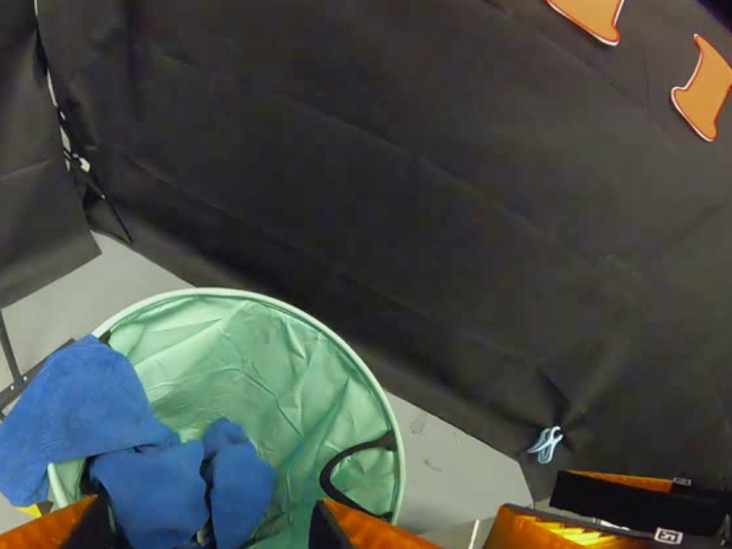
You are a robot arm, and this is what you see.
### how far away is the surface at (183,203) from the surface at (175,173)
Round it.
8 centimetres.

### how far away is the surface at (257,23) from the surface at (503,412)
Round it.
115 centimetres.

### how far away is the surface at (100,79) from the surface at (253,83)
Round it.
33 centimetres.

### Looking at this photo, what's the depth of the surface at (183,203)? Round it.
84 centimetres.

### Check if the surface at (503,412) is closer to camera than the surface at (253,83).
No.

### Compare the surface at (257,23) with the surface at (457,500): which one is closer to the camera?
The surface at (257,23).

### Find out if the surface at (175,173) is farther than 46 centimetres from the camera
Yes.

